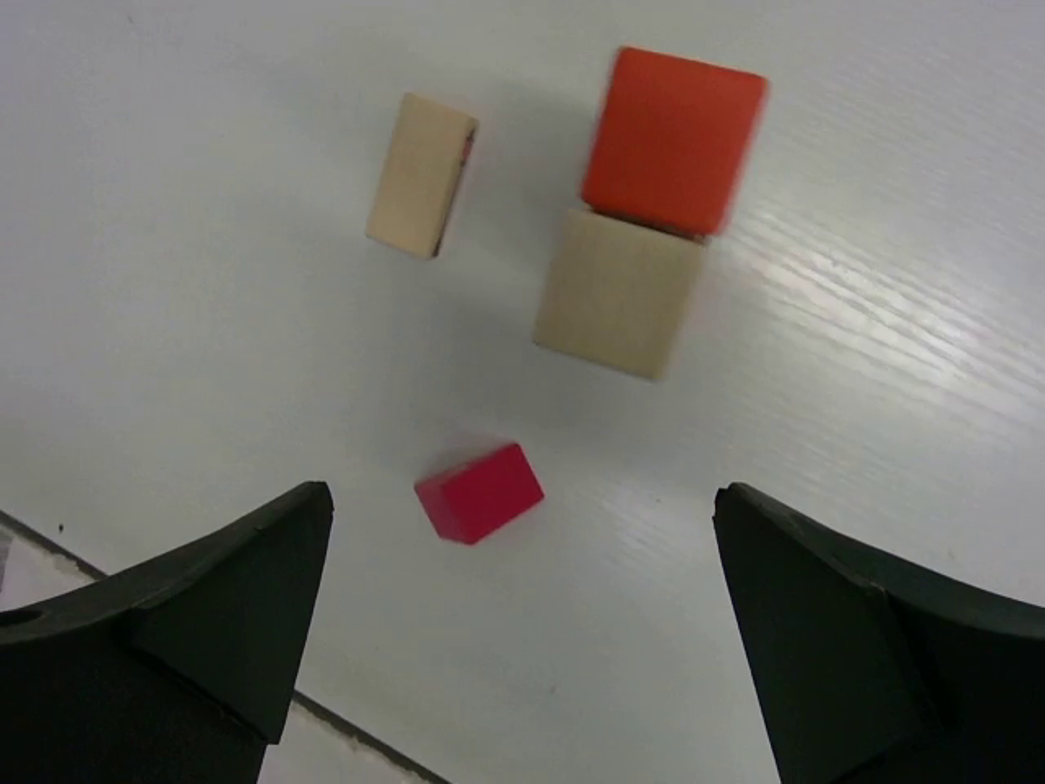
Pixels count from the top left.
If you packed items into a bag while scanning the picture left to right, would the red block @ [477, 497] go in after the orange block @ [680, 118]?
no

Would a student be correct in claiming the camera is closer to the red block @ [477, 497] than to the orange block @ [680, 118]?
no

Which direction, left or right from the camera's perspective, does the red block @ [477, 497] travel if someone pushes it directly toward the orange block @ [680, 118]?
right

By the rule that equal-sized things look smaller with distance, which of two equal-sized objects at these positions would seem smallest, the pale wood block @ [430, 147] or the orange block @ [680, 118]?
the pale wood block

